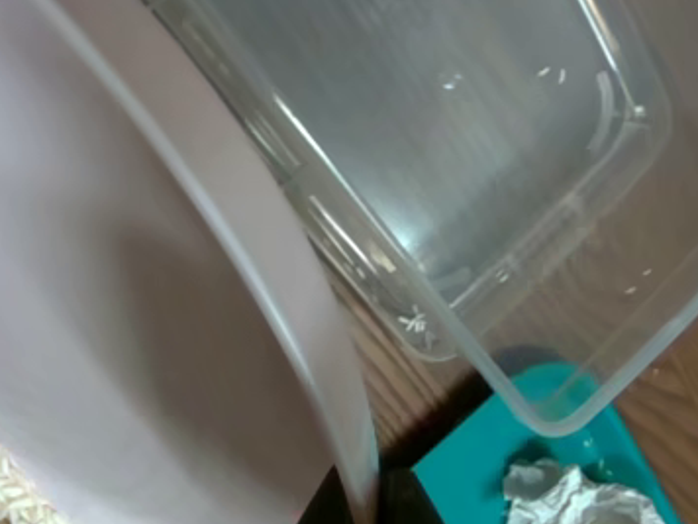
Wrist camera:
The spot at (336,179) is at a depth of 28 cm.
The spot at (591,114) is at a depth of 32 cm.
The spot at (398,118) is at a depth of 28 cm.
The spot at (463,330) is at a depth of 21 cm.
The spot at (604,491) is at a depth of 35 cm.
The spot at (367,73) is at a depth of 27 cm.
